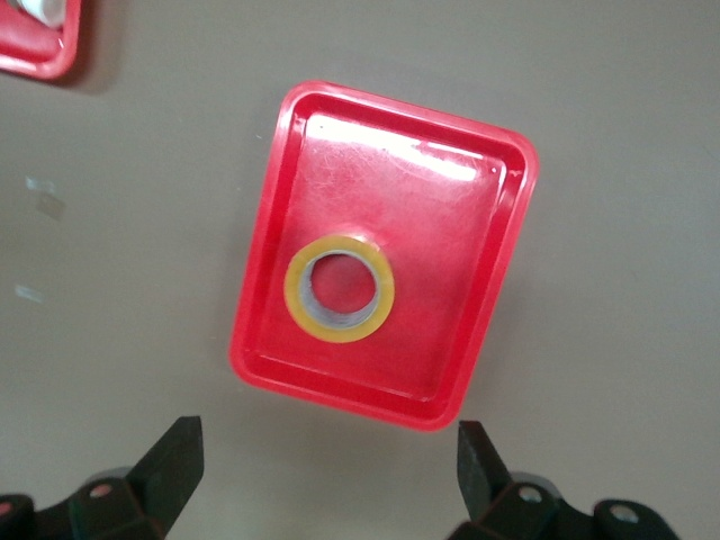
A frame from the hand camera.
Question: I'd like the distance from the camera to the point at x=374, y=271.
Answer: 44.7 centimetres

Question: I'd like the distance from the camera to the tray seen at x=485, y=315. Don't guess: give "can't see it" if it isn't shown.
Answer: 46.6 centimetres

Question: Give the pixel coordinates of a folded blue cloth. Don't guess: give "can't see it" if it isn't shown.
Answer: can't see it

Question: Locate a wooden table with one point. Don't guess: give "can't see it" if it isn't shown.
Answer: can't see it

